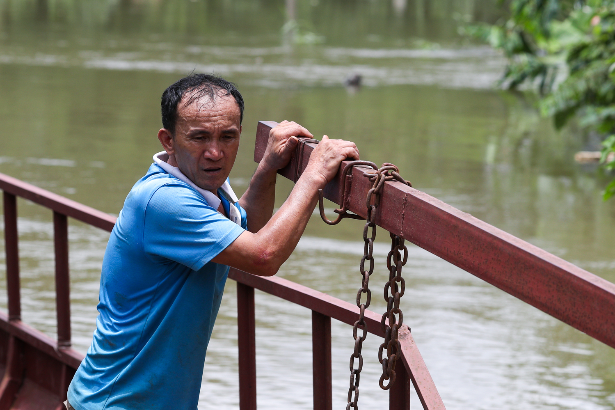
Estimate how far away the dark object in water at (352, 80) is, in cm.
1806.6
